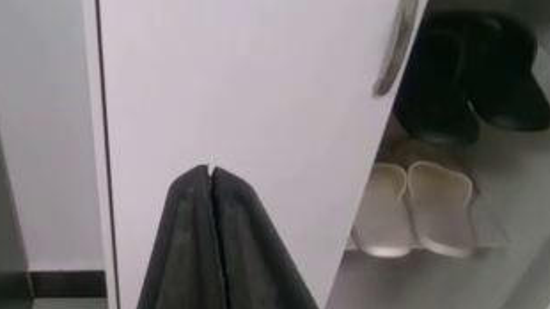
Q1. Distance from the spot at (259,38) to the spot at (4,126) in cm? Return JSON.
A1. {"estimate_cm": 52.9}

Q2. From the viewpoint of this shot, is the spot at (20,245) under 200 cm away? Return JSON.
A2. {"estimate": true}

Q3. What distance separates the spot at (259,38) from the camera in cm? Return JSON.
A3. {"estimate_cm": 52.2}

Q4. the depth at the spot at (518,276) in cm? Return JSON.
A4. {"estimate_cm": 82.6}

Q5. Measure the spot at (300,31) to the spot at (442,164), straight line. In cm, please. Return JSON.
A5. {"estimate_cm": 47.1}

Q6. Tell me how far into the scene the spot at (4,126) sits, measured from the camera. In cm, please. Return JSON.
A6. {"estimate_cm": 85.8}

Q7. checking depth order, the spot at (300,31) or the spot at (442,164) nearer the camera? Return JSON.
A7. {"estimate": "spot at (300,31)"}

